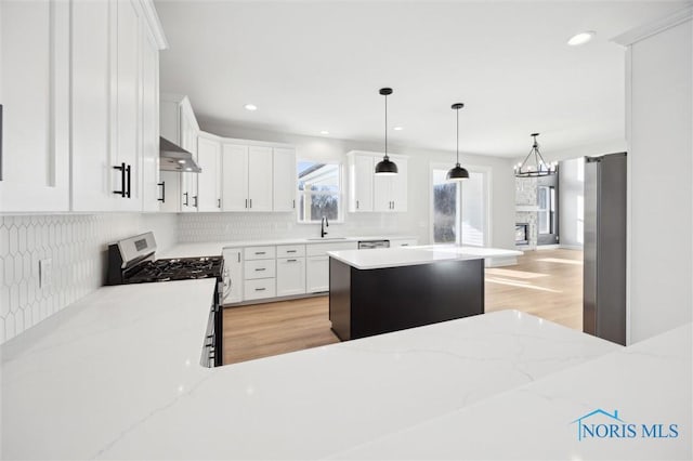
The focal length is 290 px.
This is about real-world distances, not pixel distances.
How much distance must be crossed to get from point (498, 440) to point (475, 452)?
0.05 meters

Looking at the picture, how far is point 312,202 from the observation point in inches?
203

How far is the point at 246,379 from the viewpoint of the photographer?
0.67 m

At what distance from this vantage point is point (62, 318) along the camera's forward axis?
1.21 meters

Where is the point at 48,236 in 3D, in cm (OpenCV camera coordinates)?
(-125, 2, 122)

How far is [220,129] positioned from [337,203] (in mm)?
2231

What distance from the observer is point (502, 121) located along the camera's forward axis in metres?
4.36

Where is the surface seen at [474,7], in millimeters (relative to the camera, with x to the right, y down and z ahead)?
(868, -1513, 1968)

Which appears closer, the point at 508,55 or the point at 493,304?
the point at 508,55

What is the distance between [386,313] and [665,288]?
1.90m

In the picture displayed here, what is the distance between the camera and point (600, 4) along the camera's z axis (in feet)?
6.48

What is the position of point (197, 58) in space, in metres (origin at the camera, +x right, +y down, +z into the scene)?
(-1.33, -1.53, 2.59)

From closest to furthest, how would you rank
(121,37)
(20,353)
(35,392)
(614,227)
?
(35,392), (20,353), (121,37), (614,227)

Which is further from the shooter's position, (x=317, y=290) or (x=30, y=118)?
(x=317, y=290)

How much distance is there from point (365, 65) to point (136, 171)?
86.5 inches

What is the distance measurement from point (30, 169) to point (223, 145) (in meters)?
3.77

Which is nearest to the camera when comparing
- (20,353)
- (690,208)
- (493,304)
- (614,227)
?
(20,353)

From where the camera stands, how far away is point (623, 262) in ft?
7.27

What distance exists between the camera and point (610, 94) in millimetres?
3426

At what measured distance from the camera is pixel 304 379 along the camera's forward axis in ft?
2.19

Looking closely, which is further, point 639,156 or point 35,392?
point 639,156

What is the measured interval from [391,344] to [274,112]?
12.3 ft

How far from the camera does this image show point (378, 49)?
2.45 meters
